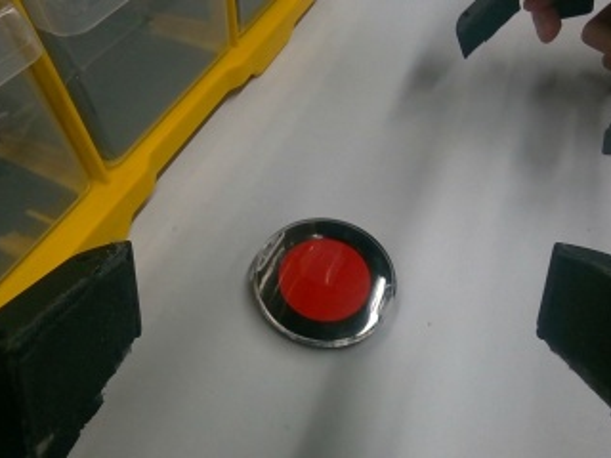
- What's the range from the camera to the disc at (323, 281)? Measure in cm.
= 17.8
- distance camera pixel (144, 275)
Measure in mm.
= 185
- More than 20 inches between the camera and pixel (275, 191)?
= No
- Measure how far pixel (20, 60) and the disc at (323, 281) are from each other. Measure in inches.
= 5.1
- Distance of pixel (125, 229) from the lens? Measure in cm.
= 19.2
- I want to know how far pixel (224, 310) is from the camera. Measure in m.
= 0.177
